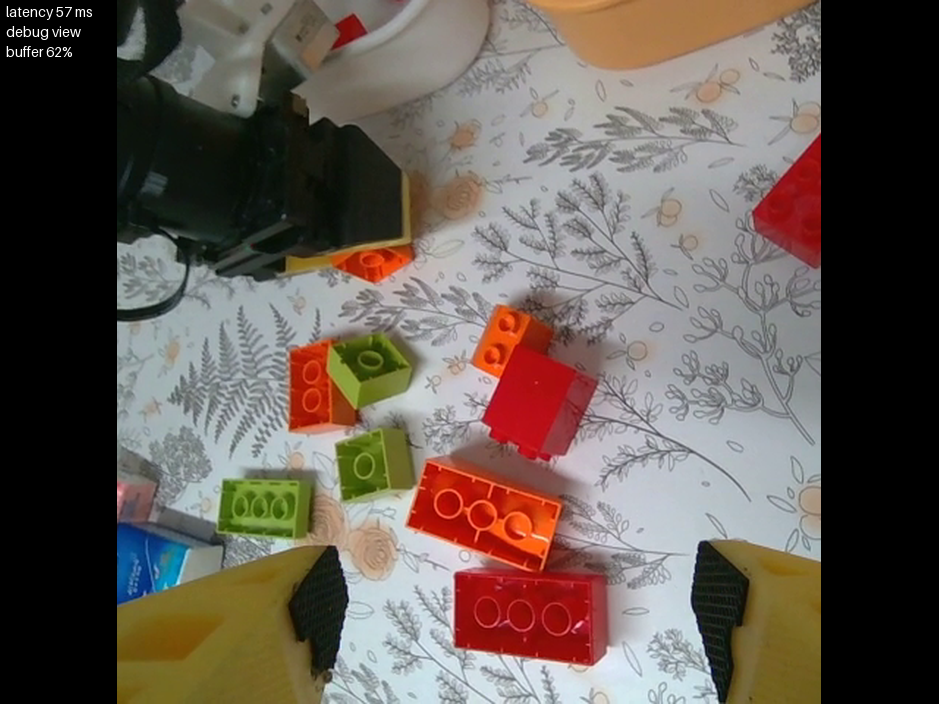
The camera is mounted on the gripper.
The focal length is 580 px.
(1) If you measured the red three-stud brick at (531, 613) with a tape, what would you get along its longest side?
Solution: 6.6 centimeters.
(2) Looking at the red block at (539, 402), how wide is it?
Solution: 4.1 centimeters.
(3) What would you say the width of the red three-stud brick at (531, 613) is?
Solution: 3.4 centimeters.
